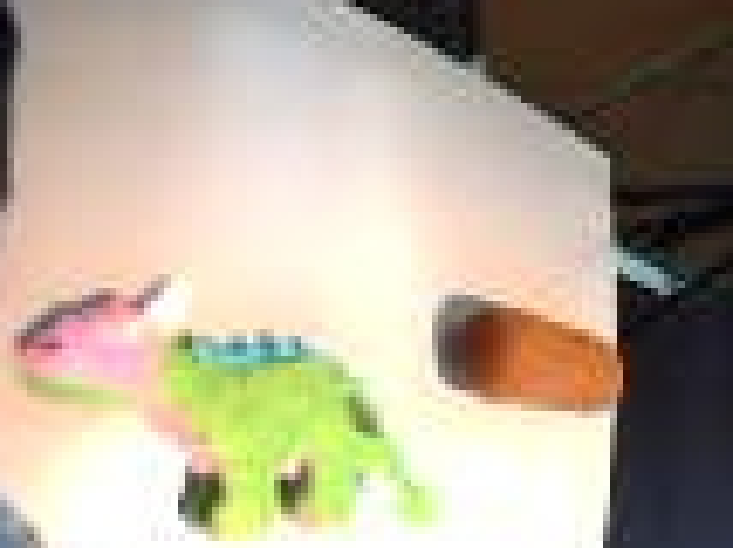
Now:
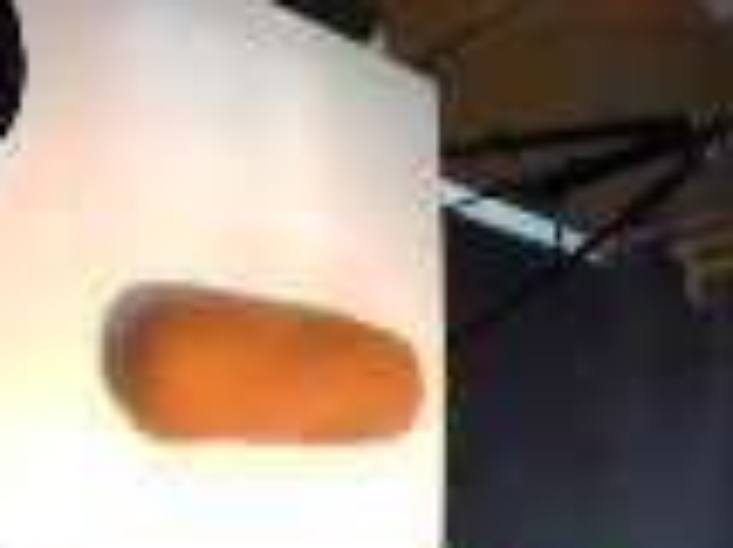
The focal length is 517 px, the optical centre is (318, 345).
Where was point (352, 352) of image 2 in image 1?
[584, 365]
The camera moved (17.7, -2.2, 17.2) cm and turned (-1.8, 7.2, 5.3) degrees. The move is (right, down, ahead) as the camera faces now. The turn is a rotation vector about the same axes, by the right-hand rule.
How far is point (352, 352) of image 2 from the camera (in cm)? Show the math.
Match in image 1: (584, 365)
Lens distortion: too large to triangulate
Estimated depth ≈ 33.0 cm
